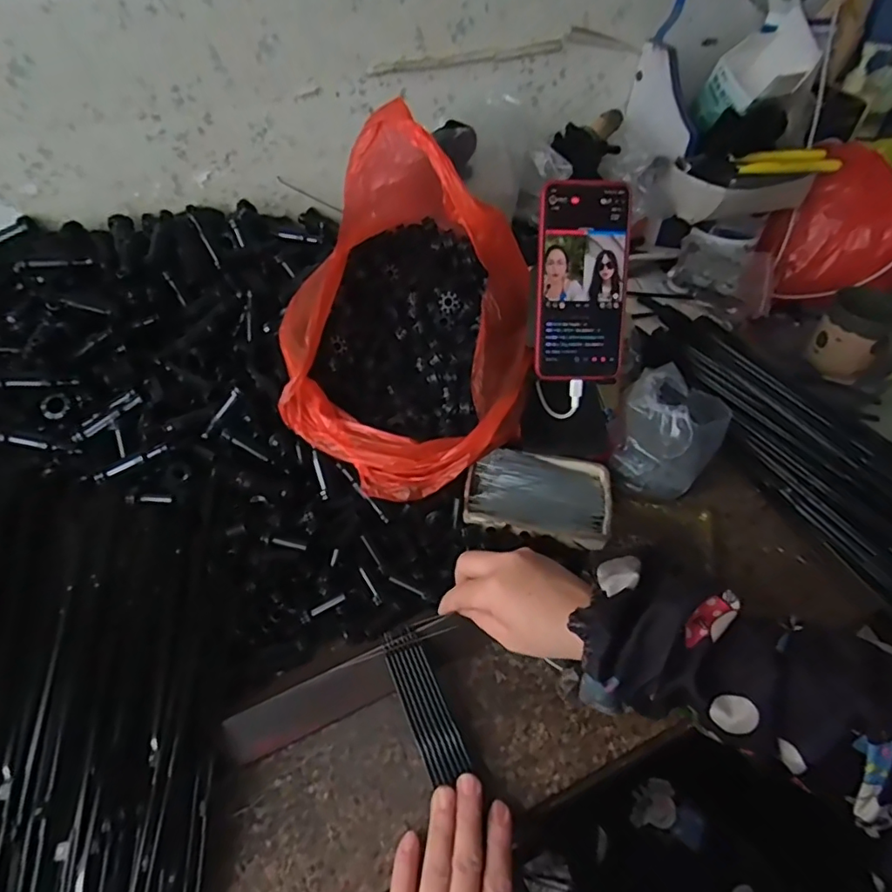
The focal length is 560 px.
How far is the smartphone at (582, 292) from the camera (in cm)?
47.7
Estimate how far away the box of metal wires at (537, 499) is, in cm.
50.3
